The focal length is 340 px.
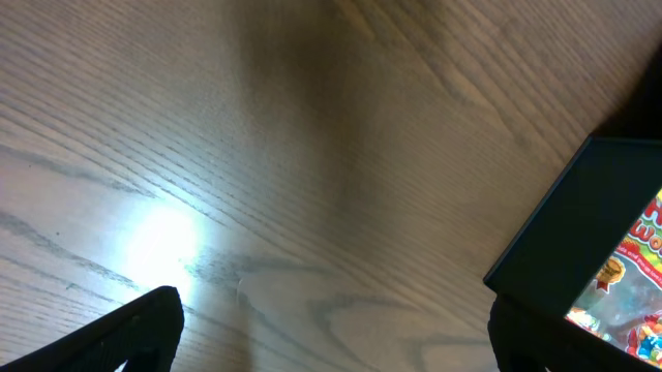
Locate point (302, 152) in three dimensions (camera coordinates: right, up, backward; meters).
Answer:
(-0.024, 0.027, -0.260)

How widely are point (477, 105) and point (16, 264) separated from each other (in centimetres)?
36.8

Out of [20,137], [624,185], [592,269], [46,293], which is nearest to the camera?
[20,137]

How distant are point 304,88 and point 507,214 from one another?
227mm

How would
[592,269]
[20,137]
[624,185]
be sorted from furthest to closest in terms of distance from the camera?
[624,185] > [592,269] > [20,137]

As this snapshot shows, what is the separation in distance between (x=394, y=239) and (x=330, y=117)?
12.1 cm

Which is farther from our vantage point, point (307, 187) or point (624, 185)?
point (624, 185)

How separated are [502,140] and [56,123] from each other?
0.344 m

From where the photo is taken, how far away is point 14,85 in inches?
8.09

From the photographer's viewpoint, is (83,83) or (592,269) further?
(592,269)

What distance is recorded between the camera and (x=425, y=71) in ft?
0.888

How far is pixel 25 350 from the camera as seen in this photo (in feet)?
0.789

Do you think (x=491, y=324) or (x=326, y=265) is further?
(x=326, y=265)

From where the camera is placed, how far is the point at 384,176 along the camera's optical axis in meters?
0.281

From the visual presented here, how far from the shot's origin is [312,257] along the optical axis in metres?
0.281

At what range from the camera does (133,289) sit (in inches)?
9.86

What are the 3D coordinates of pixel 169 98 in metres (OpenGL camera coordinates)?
(-0.112, 0.061, -0.228)

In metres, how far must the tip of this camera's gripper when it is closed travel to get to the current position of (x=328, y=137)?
0.182

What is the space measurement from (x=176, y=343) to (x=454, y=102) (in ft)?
0.872

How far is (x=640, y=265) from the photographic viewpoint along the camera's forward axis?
0.311 m

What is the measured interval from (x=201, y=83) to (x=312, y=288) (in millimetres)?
184

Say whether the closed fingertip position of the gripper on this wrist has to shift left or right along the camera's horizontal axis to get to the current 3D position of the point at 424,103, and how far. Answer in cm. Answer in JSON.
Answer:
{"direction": "right", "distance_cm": 7.6}

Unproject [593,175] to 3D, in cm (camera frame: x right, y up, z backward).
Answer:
(24.3, 1.1, -31.1)

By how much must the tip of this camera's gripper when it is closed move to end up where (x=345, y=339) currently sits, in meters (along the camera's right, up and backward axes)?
(0.012, -0.106, -0.213)

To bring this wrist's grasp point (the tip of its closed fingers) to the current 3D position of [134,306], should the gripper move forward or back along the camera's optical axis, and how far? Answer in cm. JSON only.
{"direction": "back", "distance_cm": 1.7}

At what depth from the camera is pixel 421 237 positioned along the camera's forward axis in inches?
11.97

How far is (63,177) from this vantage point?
0.731ft
